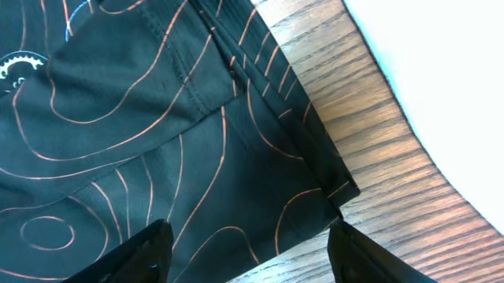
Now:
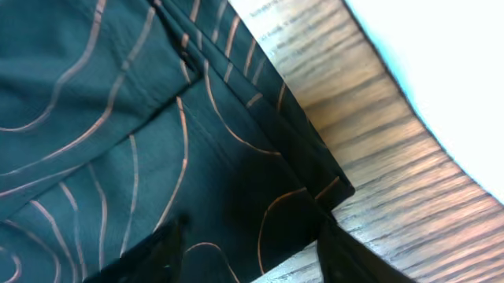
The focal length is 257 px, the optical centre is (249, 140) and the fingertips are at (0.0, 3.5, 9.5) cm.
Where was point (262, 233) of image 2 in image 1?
[281, 222]
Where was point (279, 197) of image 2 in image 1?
[298, 194]
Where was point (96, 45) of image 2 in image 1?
[160, 61]
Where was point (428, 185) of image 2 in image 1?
[419, 192]
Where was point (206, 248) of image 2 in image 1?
[233, 231]
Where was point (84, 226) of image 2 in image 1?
[133, 206]
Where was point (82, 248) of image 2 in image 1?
[130, 224]
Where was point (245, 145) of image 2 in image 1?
[274, 149]
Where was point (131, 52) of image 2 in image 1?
[191, 69]
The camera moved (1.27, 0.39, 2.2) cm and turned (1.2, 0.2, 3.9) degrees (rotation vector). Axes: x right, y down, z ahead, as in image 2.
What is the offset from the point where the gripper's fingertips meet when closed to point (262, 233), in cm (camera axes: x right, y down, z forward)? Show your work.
Match in image 1: (281, 222)
Lens distortion: small
With the camera's turn undone = (281, 222) rotated by (-1.2, -0.2, -3.9) degrees = (286, 226)
Disparity in x = 286 - 262 = 24 px
Pixels from centre = 286 - 249 = 37 px
Depth = (focal length * move right - pixels from centre * move ahead) / disparity = (257 * 1.27 - 37 * 2.2) / 24 = (326.39 - 81.4) / 24 = 244.99 / 24 = 10.2 cm
Right of the camera = (x - centre x) * depth / focal length = (262 - 249) * 10.2 / 257 = 0.5 cm
Down from the camera = (y - centre y) * depth / focal length = (233 - 140) * 10.2 / 257 = 3.7 cm
From the fingertips = (right, down, depth) - fingertips = (0.5, 3.7, 10.2) - (0.0, 3.5, 9.5) = (0.5, 0.2, 0.7) cm
Between the fingers? maybe
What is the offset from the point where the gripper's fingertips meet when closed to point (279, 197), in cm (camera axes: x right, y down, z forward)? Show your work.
Match in image 1: (298, 194)
Lens distortion: small
With the camera's turn undone = (298, 194) rotated by (-1.2, -0.2, -3.9) degrees = (301, 196)
Disparity in x = 301 - 279 = 22 px
Pixels from centre = 301 - 249 = 52 px
Depth = (focal length * move right - pixels from centre * move ahead) / disparity = (257 * 1.27 - 52 * 2.2) / 22 = (326.39 - 114.4) / 22 = 211.99 / 22 = 9.6 cm
Right of the camera = (x - centre x) * depth / focal length = (279 - 249) * 9.6 / 257 = 1.1 cm
Down from the camera = (y - centre y) * depth / focal length = (197 - 140) * 9.6 / 257 = 2.1 cm
From the fingertips = (right, down, depth) - fingertips = (1.1, 2.1, 9.6) - (0.0, 3.5, 9.5) = (1.1, -1.4, 0.1) cm
Between the fingers? maybe
